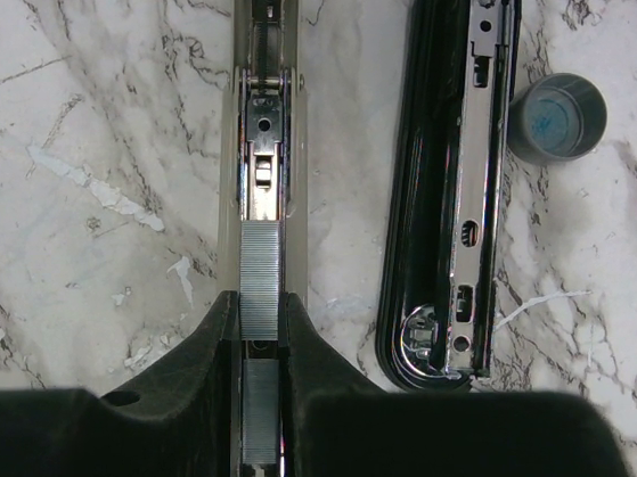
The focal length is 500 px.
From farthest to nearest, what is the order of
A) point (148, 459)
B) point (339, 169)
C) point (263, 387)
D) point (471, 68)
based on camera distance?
point (339, 169), point (471, 68), point (263, 387), point (148, 459)

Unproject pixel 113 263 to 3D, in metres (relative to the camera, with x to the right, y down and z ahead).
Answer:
(-0.080, 0.010, 0.187)

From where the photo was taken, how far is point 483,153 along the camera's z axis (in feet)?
0.564

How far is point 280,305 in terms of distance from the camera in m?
0.129

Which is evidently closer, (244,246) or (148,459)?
(148,459)

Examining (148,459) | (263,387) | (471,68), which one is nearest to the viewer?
(148,459)

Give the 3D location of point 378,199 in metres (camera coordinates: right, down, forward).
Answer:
(0.023, -0.015, 0.197)

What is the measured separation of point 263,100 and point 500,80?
3.20 inches

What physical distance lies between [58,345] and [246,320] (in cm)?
9.3

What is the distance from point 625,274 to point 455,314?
3.36 inches

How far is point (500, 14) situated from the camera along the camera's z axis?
6.81 inches

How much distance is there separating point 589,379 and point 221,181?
6.57 inches

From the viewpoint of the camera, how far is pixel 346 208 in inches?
7.70

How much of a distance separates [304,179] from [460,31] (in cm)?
7.3

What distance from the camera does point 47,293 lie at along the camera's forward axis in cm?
18.5

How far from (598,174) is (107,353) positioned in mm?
207

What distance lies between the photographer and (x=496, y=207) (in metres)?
0.170

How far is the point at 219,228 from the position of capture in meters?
0.190

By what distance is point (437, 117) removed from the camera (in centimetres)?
18.2

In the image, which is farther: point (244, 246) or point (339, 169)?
point (339, 169)

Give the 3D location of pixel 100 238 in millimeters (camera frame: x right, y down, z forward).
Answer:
(-85, 0, 187)

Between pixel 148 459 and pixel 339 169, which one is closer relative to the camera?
pixel 148 459

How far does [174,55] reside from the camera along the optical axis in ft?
0.619
